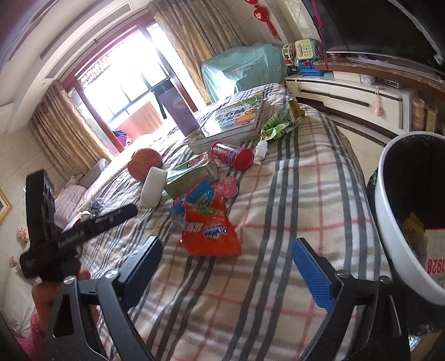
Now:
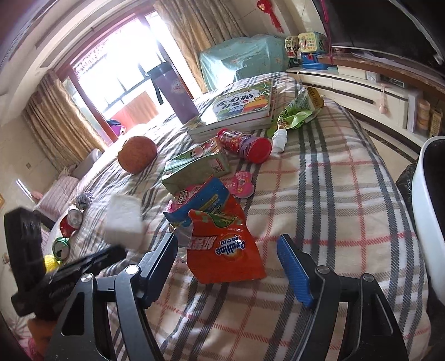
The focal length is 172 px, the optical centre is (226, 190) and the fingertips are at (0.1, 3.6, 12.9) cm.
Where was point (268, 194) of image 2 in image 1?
[248, 193]
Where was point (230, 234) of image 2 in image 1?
[214, 222]
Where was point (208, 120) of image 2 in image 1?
[206, 133]
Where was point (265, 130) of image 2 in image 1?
[252, 141]
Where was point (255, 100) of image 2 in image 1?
[245, 114]
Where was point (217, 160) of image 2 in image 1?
[207, 170]
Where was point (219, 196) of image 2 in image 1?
[208, 195]
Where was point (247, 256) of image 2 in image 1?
[227, 239]
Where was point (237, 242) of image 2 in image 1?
[220, 229]
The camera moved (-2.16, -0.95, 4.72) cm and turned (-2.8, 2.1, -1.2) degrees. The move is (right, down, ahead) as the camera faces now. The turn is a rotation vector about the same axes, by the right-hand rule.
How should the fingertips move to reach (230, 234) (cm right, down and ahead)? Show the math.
Match in image 1: (214, 222)
Lens distortion: small
With the camera's turn undone = (214, 222) rotated by (2.8, -2.1, 1.2) degrees = (207, 213)
Parallax in x = 207 - 230 = -23 px
Pixels from centre = 207 - 226 = -19 px
Depth = (focal length * move right - pixels from centre * move ahead) / parallax = (172 * (-2.16) - (-19) * 4.72) / (-23) = (-371.52 - (-89.68)) / (-23) = -281.84 / (-23) = 12.3 cm
Right of the camera = (x - centre x) * depth / focal length = (230 - 226) * 12.3 / 172 = 0.3 cm
Down from the camera = (y - centre y) * depth / focal length = (234 - 190) * 12.3 / 172 = 3.1 cm
From the fingertips = (right, down, depth) - fingertips = (0.3, 3.1, 12.3) - (0.1, 3.6, 12.9) = (0.2, -0.5, -0.6) cm
Between the fingers? yes
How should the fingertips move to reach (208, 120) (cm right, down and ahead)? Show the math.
Match in image 1: (206, 133)
Lens distortion: small
With the camera's turn undone = (206, 133) rotated by (2.8, -2.1, 1.2) degrees = (200, 123)
Parallax in x = 200 - 208 = -8 px, too small to triangulate
Estimated depth ~ 30.4 cm
Right of the camera ~ -3.3 cm
Down from the camera ~ -13.2 cm
From the fingertips = (right, down, depth) - fingertips = (-3.3, -13.2, 30.4) - (0.1, 3.6, 12.9) = (-3.4, -16.8, 17.5) cm
Between the fingers? no
